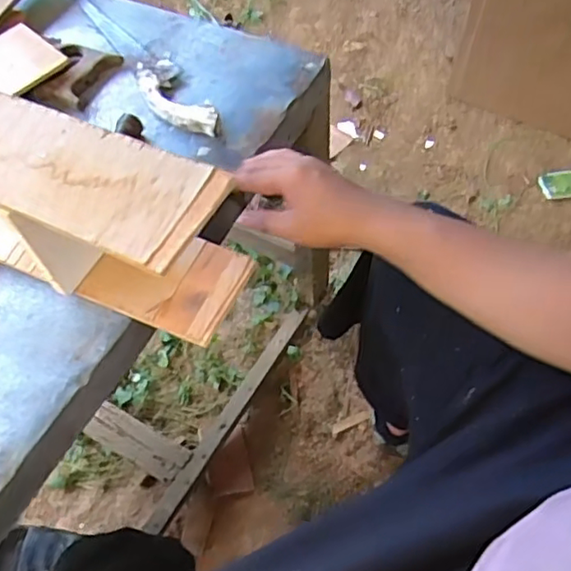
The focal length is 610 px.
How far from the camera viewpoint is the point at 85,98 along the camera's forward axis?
2.453ft

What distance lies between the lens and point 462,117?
146.3 cm

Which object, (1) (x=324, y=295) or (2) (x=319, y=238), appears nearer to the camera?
(2) (x=319, y=238)

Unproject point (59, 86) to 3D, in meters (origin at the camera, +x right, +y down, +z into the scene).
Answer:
(-0.282, -0.248, 0.745)

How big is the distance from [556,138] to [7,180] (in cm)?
131.8

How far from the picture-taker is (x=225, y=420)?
104.9 centimetres

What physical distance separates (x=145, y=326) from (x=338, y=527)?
0.26 m

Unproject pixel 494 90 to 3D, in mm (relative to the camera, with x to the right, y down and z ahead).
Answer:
(484, -452, 1412)

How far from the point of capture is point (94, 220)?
18.71 inches

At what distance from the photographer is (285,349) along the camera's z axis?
1.16 meters

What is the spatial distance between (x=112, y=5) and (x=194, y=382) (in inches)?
25.95

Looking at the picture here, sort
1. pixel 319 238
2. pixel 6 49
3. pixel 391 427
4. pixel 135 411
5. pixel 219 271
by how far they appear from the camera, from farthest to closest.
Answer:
pixel 135 411, pixel 391 427, pixel 6 49, pixel 219 271, pixel 319 238

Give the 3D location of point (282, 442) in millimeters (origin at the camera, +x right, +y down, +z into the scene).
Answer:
(-7, 285, 1109)

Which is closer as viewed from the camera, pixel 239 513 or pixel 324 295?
pixel 239 513

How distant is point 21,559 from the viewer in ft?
2.77

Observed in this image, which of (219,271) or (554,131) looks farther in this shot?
(554,131)

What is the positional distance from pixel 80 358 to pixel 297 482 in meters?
0.61

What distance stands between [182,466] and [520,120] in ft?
3.62

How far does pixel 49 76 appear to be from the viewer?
0.75 m

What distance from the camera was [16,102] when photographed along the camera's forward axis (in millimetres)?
547

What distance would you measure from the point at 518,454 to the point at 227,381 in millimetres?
711

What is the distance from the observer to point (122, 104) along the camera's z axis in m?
0.74

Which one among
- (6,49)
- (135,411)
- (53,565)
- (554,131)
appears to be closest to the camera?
(6,49)
